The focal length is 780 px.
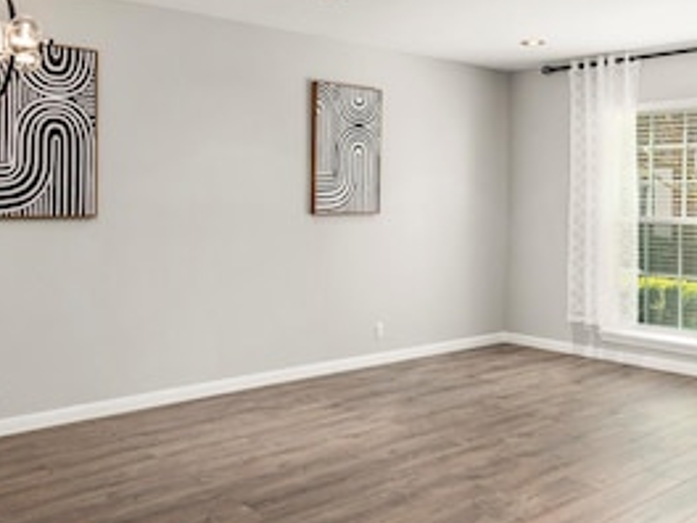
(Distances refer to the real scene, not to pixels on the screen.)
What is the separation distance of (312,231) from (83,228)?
1.74 meters

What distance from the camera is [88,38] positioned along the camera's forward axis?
4.49 metres

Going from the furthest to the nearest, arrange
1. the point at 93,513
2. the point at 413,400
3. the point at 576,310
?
the point at 576,310, the point at 413,400, the point at 93,513

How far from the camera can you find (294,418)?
4745 mm

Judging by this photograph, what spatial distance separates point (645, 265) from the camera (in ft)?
20.8

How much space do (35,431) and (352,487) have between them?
193cm

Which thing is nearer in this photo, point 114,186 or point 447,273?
point 114,186

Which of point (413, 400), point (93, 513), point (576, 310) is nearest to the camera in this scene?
point (93, 513)

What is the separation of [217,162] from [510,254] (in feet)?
10.6

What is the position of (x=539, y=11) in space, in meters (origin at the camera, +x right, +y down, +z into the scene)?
(1.21, -1.59, 4.80)

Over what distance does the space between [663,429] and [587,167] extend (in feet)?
8.19

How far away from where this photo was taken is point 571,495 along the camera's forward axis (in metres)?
3.58

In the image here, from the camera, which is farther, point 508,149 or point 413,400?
point 508,149

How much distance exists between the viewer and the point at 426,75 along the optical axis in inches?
252

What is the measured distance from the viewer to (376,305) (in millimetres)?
6191

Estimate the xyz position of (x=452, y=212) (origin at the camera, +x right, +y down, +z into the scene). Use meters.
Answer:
(0.91, -0.44, 6.73)

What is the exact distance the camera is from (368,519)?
3.31m

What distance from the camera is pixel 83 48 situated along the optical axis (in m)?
4.46

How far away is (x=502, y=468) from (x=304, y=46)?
324cm

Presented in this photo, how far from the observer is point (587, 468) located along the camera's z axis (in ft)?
12.9

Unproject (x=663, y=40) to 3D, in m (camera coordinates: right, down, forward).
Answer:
(2.35, -1.65, 5.66)

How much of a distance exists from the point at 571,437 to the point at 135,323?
2.65 meters
